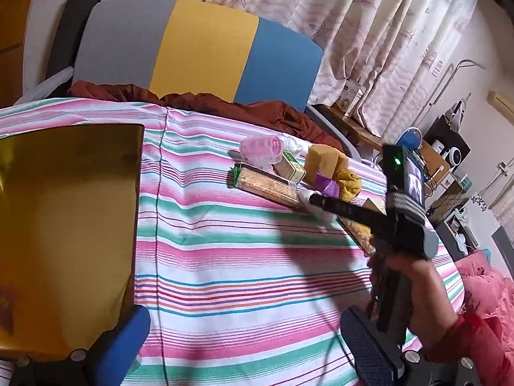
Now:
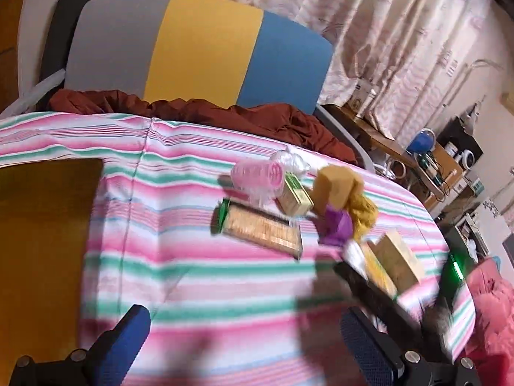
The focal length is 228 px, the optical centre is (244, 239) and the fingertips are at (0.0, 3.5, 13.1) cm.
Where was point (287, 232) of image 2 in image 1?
[287, 189]
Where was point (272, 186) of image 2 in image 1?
[274, 155]
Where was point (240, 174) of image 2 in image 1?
[247, 146]
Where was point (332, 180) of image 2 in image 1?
[321, 155]
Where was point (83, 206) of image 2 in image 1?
[117, 165]
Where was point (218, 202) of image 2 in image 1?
[230, 168]
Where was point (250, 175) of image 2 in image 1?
[255, 146]
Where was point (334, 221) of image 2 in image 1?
[322, 184]
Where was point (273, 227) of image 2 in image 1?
[276, 185]
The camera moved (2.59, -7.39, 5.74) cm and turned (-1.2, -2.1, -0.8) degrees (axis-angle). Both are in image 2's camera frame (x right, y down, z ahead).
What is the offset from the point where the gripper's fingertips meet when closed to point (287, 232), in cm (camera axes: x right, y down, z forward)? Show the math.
In image 1: (287, 189)
Lens distortion: small
Corrected for the turn = (287, 189) rotated by (1.2, 2.1, 0.8) degrees = (297, 184)
Disparity in y = 184 - 232 = -48 px
Pixels from centre = 184 - 239 = -55 px
Depth = (focal length * move down - pixels from centre * move ahead) / disparity = (228 * (-7.39) - (-55) * 5.74) / (-48) = (-1684.92 - (-315.7)) / (-48) = -1369.22 / (-48) = 28.5 cm
Right of the camera: about 5.5 cm
Down from the camera: about -0.9 cm
From the fingertips = (right, down, depth) - fingertips = (5.5, -0.9, 28.5) - (0.0, 3.5, 13.1) = (5.5, -4.4, 15.4) cm
Between the fingers? no
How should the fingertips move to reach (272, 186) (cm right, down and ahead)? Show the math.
In image 1: (274, 155)
Lens distortion: too large to triangulate
Estimated depth: about 27.2 cm
Right of the camera: about 3.5 cm
Down from the camera: about -6.5 cm
From the fingertips = (right, down, depth) - fingertips = (3.5, -6.5, 27.2) - (0.0, 3.5, 13.1) = (3.5, -10.0, 14.1) cm
Between the fingers? no
